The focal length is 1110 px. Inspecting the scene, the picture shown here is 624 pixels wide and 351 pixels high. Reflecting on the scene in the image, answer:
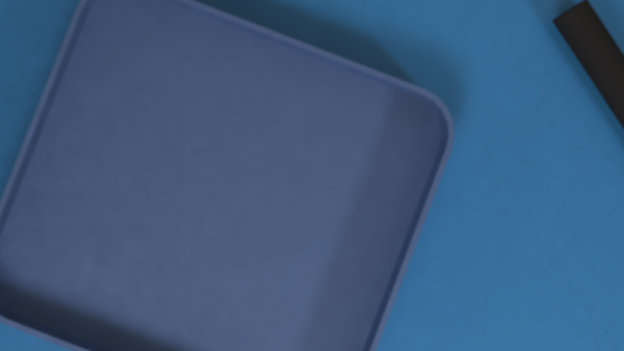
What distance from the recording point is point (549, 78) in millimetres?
711

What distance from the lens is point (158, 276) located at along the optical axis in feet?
2.269

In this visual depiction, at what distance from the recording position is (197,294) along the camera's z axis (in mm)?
693

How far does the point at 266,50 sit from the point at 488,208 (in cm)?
17.2

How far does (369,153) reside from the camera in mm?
700

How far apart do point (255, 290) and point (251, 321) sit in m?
0.019

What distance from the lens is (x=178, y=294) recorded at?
2.271 feet

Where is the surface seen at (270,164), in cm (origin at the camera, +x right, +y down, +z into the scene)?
(-2.6, -0.7, 69.6)

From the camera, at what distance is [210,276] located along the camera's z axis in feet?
2.276

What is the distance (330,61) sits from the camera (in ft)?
2.250

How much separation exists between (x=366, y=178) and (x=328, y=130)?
0.039 metres

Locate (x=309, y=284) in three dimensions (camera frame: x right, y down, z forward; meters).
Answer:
(-0.001, 0.068, 0.698)

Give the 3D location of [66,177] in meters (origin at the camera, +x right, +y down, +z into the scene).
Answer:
(-0.154, 0.001, 0.687)

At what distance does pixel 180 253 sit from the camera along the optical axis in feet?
2.271

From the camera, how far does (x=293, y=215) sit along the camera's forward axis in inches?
27.44
